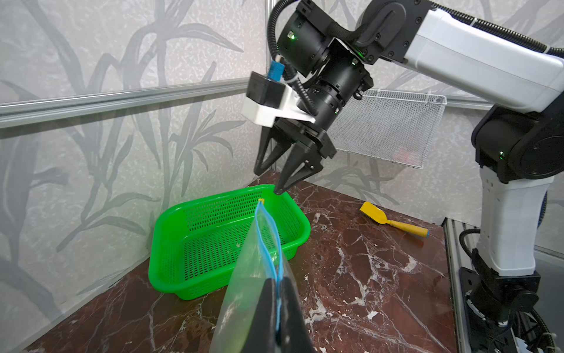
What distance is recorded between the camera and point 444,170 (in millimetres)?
646

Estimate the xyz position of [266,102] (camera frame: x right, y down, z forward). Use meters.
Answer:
(-0.015, -0.072, 0.208)

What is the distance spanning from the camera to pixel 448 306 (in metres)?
0.45

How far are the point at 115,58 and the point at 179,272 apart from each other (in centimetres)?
47.8

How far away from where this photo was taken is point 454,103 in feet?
1.83

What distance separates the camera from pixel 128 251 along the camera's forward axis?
53.3 centimetres

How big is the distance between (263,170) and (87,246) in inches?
18.51

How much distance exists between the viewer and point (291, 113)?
235 millimetres

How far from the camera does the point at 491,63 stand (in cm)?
23.1

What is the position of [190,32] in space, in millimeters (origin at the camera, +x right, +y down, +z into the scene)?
(-246, -362, 536)

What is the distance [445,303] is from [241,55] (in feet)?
2.91

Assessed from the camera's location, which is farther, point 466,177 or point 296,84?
point 466,177

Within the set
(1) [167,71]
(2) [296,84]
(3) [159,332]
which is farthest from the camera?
(1) [167,71]

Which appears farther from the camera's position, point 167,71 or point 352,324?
point 167,71

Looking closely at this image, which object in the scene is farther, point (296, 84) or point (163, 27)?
point (163, 27)

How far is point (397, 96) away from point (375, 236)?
41.2 cm

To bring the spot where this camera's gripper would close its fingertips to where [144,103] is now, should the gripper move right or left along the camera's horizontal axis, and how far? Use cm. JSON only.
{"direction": "left", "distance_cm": 31.3}

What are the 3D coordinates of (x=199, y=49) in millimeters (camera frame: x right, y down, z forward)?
(-236, -339, 569)

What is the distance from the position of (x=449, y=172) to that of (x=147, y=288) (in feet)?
3.03

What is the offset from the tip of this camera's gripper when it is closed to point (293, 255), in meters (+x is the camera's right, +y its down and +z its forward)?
(0.032, 0.154, 0.443)

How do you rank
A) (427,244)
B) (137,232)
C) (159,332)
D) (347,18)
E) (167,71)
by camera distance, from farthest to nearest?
(347,18) → (427,244) → (137,232) → (167,71) → (159,332)

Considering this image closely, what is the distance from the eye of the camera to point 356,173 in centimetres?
81.4

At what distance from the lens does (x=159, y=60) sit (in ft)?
1.60

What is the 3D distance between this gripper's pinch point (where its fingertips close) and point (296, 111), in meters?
0.20

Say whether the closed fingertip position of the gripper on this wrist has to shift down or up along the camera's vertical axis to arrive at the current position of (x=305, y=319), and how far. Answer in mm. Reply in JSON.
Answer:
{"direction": "down", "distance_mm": 240}

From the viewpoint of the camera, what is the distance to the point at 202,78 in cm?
60.0

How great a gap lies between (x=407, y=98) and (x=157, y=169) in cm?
75.0
